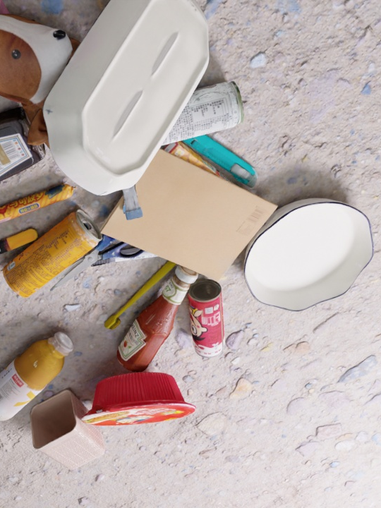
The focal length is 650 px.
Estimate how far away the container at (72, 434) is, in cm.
114.8
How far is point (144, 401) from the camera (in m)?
1.062
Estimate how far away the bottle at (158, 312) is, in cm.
103.2
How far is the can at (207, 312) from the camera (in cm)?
105.2
